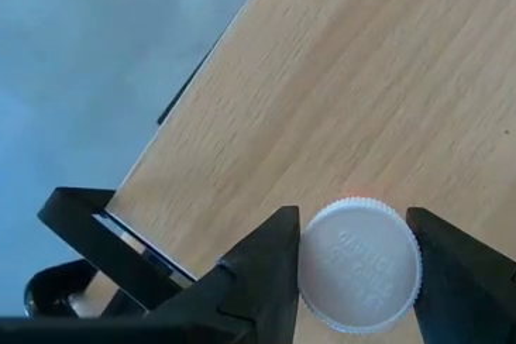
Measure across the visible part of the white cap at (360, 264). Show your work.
Real size ≈ 2.7 cm
Endpoints: (360, 198), (360, 333)
Size in pixels = 333 − 198 = 135 px
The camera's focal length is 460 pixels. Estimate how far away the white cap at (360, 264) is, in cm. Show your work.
Distance = focal length × real size ÷ size in pixels = 460 × 2.7 ÷ 135 = 9.2 cm
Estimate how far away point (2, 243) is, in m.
1.353
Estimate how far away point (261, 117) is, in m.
0.166
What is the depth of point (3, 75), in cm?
139.4
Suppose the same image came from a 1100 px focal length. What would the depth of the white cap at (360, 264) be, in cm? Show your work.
Distance = focal length × real size ÷ size in pixels = 1100 × 2.7 ÷ 135 = 22.0 cm
